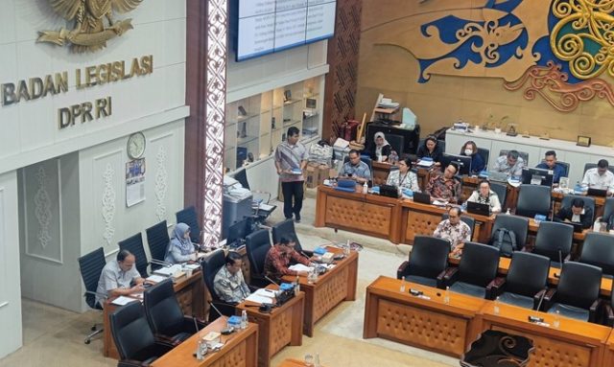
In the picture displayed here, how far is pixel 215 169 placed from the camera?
1325 cm

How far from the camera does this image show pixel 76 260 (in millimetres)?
11258

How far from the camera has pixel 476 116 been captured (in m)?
18.3

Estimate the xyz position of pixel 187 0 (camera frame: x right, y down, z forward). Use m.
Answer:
(-1.69, -2.59, 12.45)

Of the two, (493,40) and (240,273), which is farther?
(493,40)

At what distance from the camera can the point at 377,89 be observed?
19109 mm

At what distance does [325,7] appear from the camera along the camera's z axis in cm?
1689

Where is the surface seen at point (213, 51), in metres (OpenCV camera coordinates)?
(-1.35, -1.91, 12.72)

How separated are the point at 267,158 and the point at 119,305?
255 inches

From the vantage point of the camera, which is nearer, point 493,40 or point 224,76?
point 224,76

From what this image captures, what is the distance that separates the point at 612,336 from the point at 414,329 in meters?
2.33

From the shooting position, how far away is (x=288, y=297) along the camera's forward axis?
34.4 feet

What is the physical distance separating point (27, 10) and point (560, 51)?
11.0 metres

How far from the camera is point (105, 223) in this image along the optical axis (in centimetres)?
1156

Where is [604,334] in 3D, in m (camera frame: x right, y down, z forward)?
(3.34, 1.70, 9.87)

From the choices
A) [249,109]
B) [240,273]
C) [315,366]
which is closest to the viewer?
[315,366]

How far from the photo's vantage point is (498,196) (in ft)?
47.5

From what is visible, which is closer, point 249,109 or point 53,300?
point 53,300

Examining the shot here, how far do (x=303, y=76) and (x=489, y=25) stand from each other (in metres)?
3.94

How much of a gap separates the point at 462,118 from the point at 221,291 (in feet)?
30.6

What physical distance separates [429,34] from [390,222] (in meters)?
5.50

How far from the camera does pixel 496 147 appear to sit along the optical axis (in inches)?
691

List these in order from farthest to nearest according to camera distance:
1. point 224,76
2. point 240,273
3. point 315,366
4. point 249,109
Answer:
point 249,109, point 224,76, point 240,273, point 315,366
